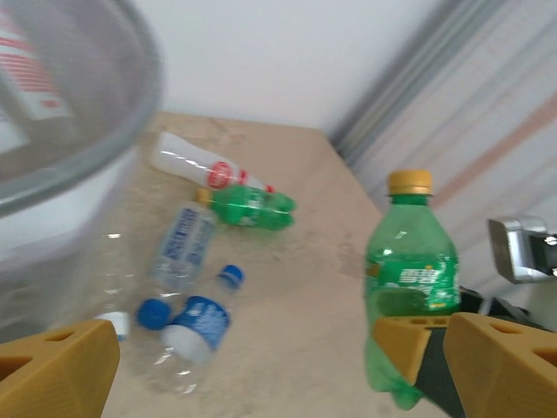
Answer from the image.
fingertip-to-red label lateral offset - Left 87 millimeters.
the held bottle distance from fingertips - 155 millimeters.
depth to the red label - 520 millimeters.
